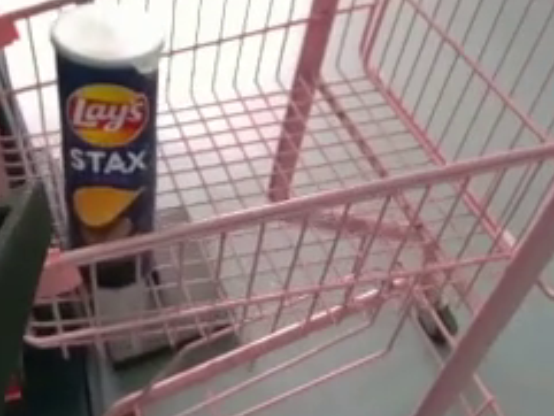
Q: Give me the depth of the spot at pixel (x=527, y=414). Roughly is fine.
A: About 122cm.
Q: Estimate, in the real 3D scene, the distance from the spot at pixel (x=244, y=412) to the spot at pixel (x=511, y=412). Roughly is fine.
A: About 43cm.
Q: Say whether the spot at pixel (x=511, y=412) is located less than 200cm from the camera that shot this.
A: Yes.
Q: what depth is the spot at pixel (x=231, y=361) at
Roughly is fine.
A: About 114cm.
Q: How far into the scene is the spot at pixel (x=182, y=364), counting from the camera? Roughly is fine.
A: About 125cm.
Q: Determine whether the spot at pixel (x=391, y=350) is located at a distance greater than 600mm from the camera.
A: Yes.
